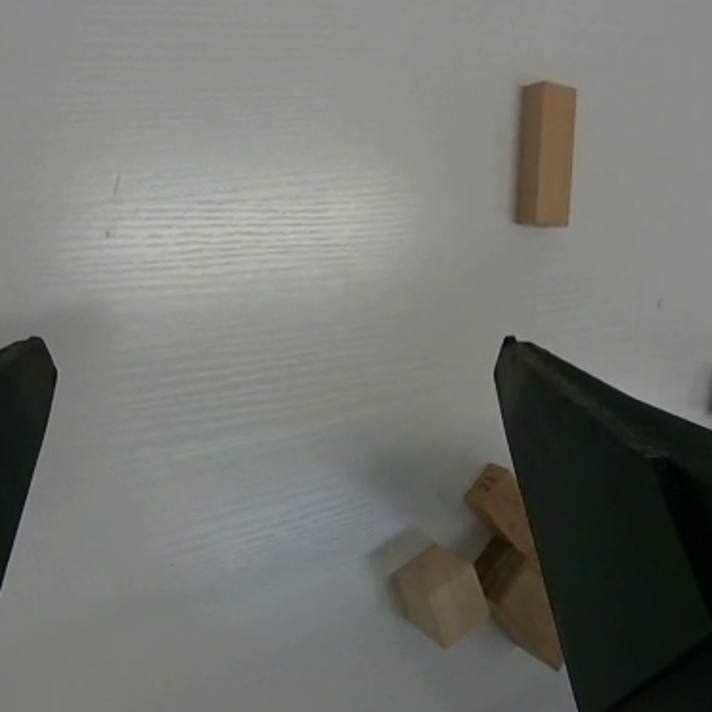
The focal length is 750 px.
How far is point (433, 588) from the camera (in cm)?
34.5
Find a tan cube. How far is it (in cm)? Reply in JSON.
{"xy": [439, 588], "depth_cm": 34.5}
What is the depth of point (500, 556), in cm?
38.2
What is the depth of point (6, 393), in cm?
12.6
